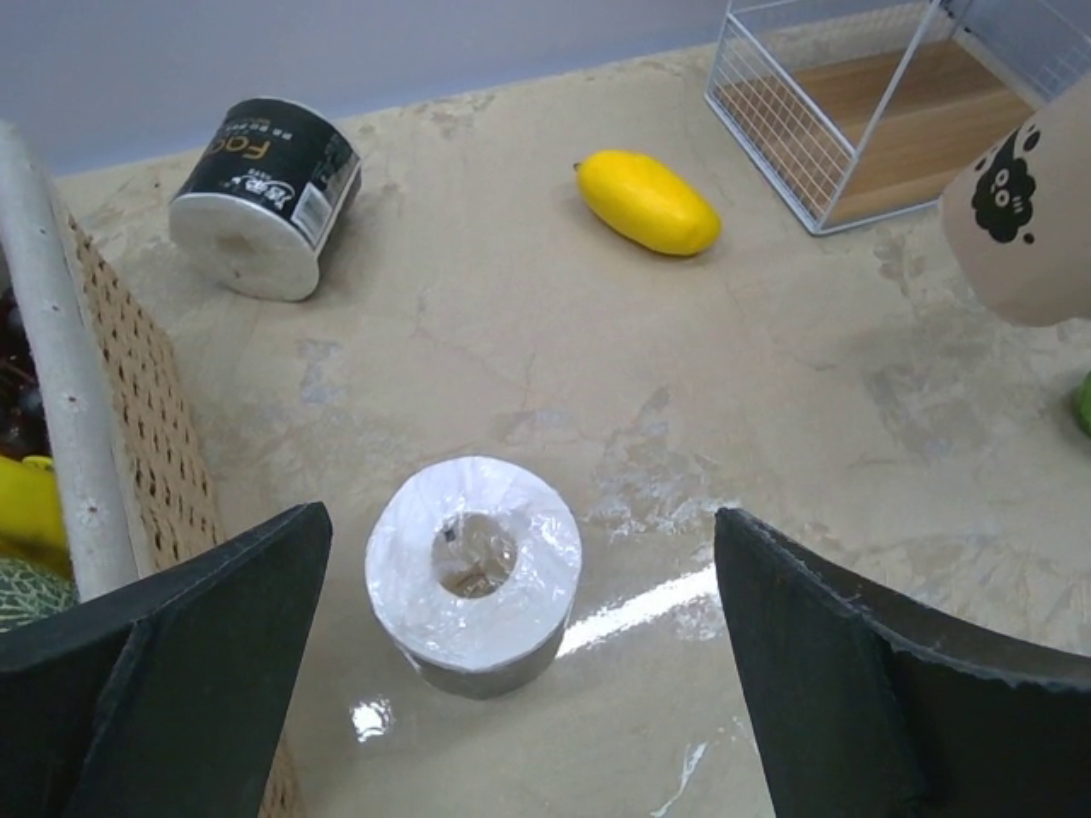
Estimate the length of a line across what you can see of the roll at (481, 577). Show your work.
Physical size ≈ 9.6 cm
Edge pixels: (367, 545), (572, 603)
Size in pixels = √((572 - 367)² + (603 - 545)²) = 213 px
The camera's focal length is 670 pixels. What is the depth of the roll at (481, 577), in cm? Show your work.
Depth = focal length · physical size / size in pixels = 670 · 9.6 / 213 = 30.2 cm
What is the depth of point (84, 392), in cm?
25.1
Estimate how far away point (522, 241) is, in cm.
53.6
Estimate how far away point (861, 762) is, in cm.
8.1
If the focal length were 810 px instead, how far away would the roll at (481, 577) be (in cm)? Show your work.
Depth = focal length · physical size / size in pixels = 810 · 9.6 / 213 = 36.5 cm
